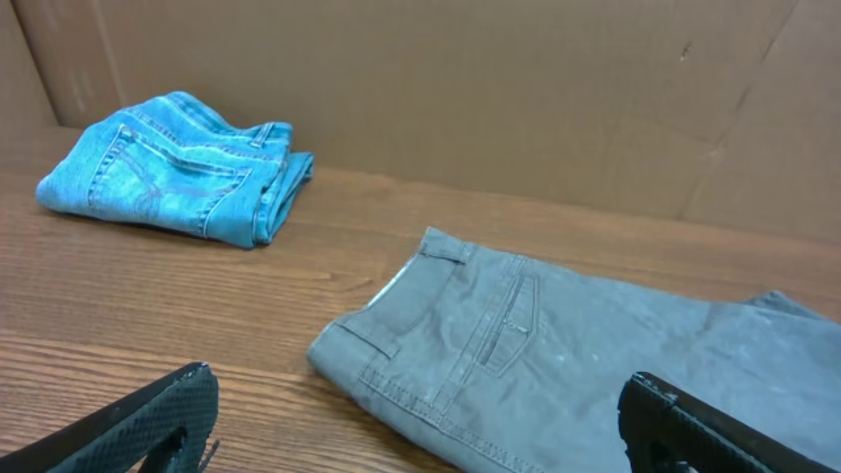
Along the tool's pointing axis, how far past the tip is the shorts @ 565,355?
roughly 19.2 cm
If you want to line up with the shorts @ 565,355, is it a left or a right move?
right
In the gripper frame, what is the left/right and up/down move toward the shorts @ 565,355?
11.4 cm right, 16.1 cm down
